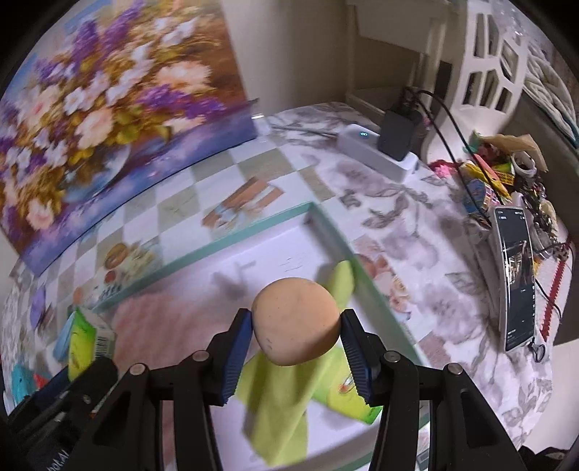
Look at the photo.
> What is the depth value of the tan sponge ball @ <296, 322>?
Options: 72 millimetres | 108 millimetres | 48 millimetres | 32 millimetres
108 millimetres
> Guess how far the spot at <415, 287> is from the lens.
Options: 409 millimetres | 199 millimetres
199 millimetres
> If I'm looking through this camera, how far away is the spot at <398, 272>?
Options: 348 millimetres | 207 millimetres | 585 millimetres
207 millimetres
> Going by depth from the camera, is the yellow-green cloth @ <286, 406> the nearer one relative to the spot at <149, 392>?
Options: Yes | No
No
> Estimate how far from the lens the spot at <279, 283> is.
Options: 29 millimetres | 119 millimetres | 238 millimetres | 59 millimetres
119 millimetres
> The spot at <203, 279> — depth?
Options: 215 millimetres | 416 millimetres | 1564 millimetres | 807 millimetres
215 millimetres
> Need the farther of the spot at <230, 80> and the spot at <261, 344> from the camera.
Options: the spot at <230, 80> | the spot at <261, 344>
the spot at <230, 80>
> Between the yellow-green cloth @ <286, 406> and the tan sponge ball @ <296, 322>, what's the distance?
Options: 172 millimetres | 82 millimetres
82 millimetres
